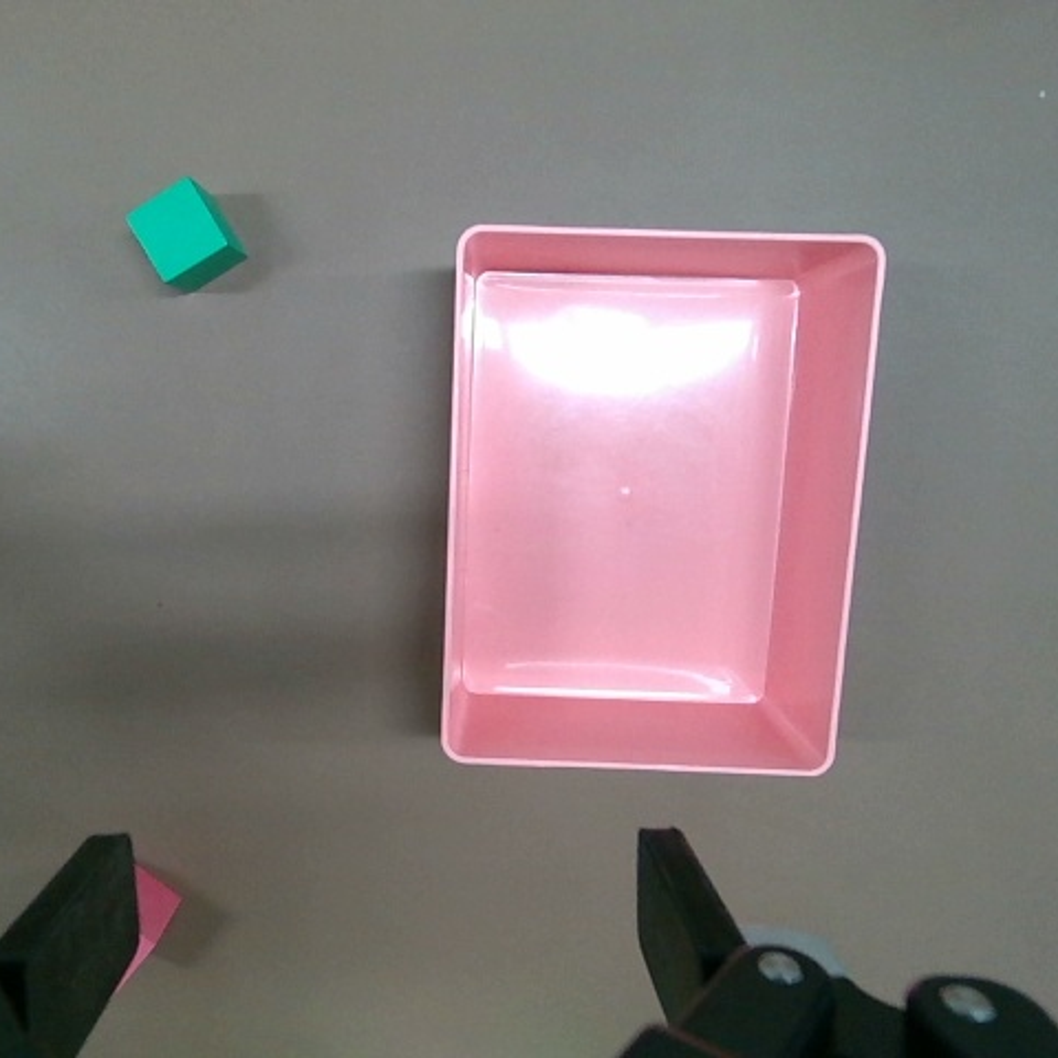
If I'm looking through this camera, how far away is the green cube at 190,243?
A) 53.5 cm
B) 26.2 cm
A) 53.5 cm
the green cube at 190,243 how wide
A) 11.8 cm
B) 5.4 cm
B) 5.4 cm
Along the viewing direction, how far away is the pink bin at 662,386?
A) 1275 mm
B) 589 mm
B) 589 mm
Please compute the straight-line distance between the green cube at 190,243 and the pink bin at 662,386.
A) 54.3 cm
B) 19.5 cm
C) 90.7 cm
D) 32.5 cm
D) 32.5 cm
